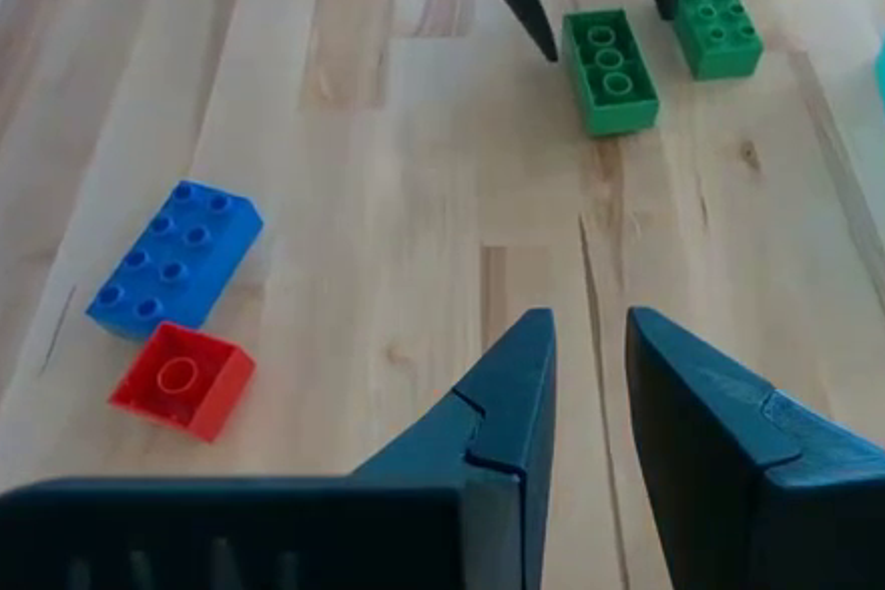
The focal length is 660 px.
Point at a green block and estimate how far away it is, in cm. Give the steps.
Position in the image: (615, 89)
Opposite edges: (573, 80), (643, 61)
Size in the image = √((643 - 573)² + (80 - 61)²) = 73 px
True size ≈ 3.5 cm
Distance = focal length · true size / size in the image = 660 · 3.5 / 73 = 31.6 cm
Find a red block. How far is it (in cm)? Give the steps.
Position in the image: (187, 378)
Opposite edges: (137, 360), (238, 400)
Size in the image = √((238 - 137)² + (400 - 360)²) = 109 px
True size ≈ 3.6 cm
Distance = focal length · true size / size in the image = 660 · 3.6 / 109 = 21.8 cm
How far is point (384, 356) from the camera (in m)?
0.251
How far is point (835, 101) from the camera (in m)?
0.328
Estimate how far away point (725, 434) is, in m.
0.066
